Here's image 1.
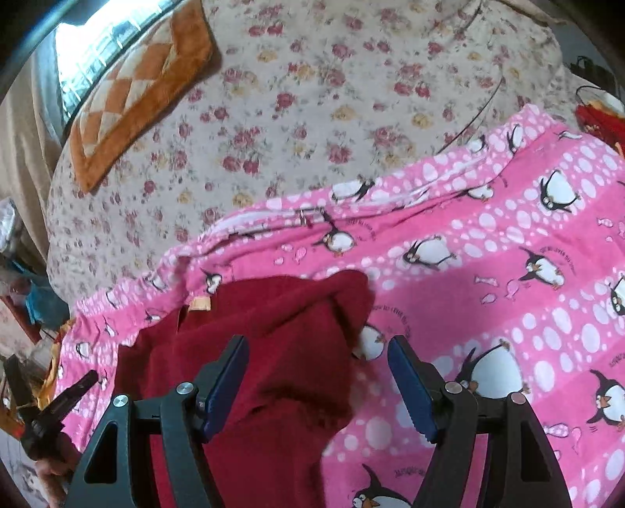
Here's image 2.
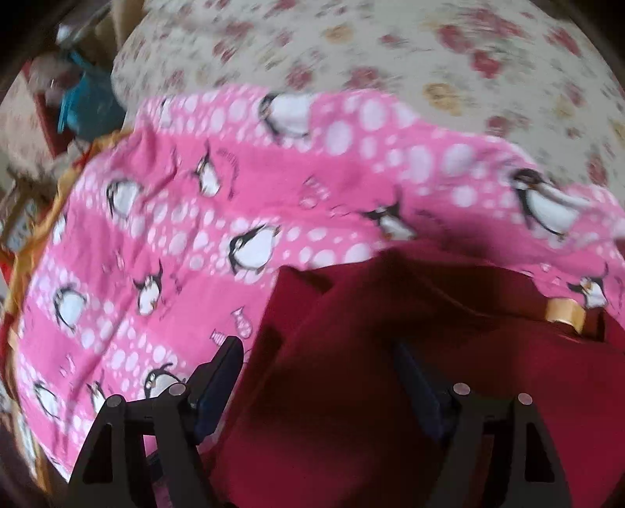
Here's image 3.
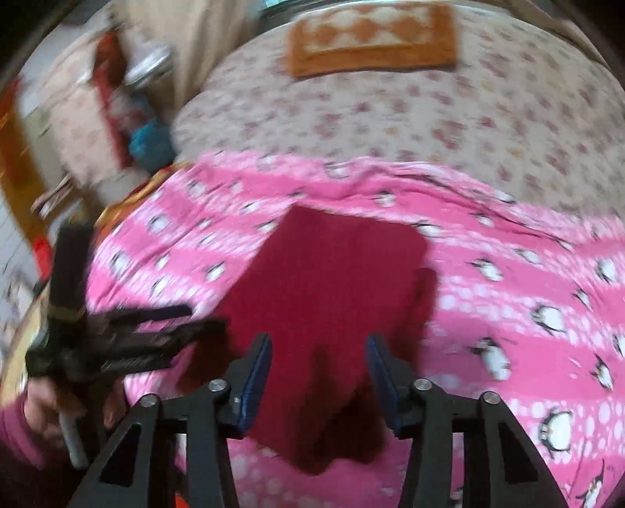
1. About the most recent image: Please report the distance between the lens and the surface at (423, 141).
37.0 cm.
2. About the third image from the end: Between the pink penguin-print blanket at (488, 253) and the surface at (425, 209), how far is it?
9.3 cm.
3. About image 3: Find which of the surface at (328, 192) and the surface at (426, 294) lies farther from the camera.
The surface at (328, 192).
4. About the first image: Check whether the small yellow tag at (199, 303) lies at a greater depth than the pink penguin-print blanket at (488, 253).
Yep.
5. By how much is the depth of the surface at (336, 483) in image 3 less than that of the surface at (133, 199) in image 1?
18.4 cm.
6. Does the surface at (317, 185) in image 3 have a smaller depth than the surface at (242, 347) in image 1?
Nope.
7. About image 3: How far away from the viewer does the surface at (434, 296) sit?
23.9 cm.
